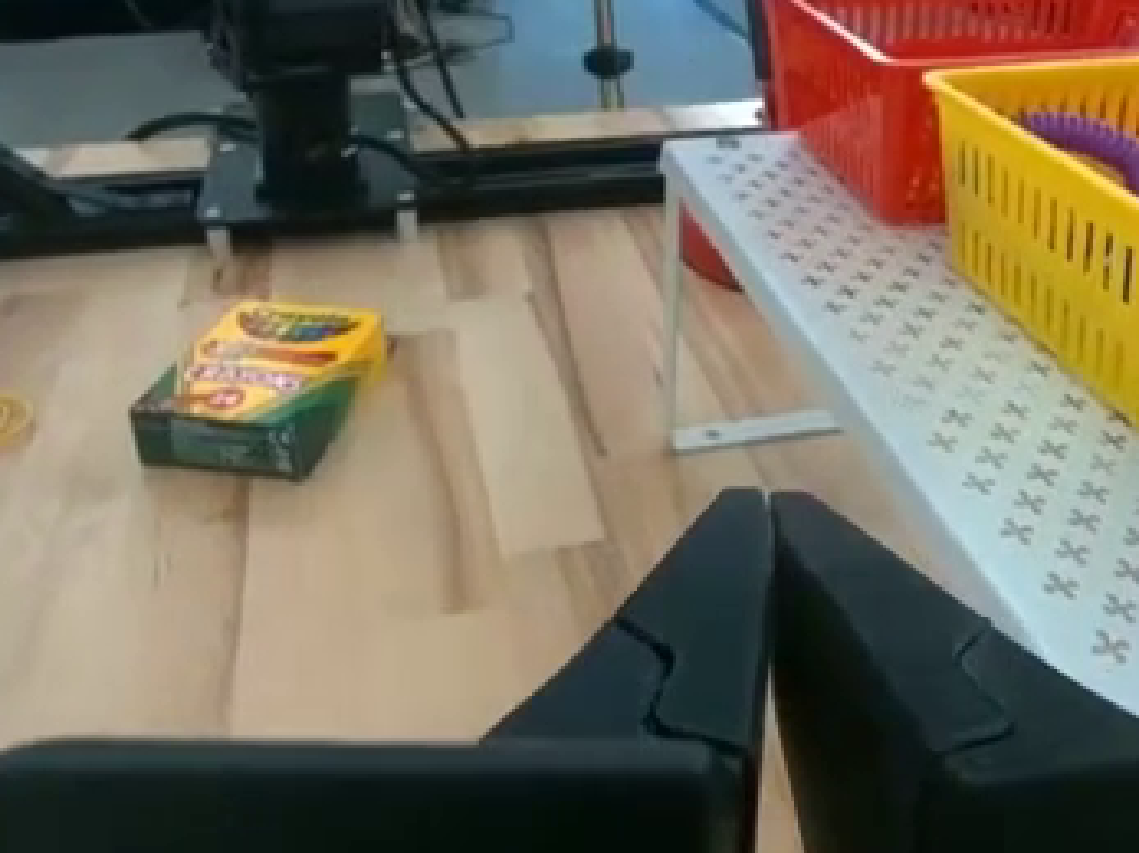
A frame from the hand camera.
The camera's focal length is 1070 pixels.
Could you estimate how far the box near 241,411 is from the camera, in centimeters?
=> Around 43 centimeters.
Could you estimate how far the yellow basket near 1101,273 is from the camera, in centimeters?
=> Around 24 centimeters.
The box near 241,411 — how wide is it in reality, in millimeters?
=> Around 82 millimeters.
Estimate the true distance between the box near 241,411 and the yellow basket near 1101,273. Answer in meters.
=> Around 0.34 meters.
